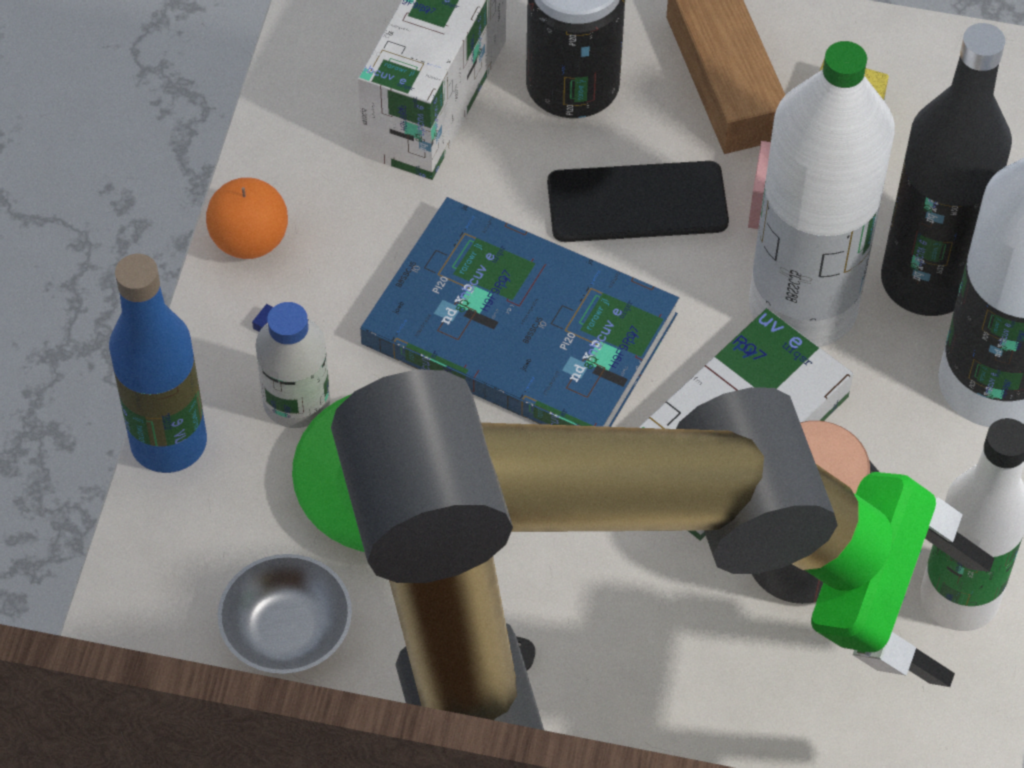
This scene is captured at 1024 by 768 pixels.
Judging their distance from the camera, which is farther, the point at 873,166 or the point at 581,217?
the point at 581,217

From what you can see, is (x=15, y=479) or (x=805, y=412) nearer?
(x=805, y=412)

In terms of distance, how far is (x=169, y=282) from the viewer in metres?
3.255

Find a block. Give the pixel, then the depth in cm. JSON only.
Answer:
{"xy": [728, 69], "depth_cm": 229.3}

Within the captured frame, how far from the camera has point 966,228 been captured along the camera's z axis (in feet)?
6.952

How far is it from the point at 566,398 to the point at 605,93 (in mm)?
297

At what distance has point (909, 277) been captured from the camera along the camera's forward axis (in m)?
2.186

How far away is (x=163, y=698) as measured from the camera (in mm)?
1446

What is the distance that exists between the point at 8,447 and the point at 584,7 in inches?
46.39

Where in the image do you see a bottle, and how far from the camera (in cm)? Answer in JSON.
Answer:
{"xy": [292, 366], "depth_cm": 208.9}

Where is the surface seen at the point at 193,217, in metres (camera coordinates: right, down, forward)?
(-0.379, -0.198, 3.305)

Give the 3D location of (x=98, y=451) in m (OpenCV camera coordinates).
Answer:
(-0.466, 0.076, 3.132)

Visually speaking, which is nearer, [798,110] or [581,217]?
[798,110]

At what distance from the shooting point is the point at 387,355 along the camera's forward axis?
219.5 centimetres

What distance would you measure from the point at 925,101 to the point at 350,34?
1.607 ft

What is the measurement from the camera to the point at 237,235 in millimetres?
2200

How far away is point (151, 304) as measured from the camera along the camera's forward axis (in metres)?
1.972

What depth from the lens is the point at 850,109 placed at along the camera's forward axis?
6.497ft

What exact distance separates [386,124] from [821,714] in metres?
0.598
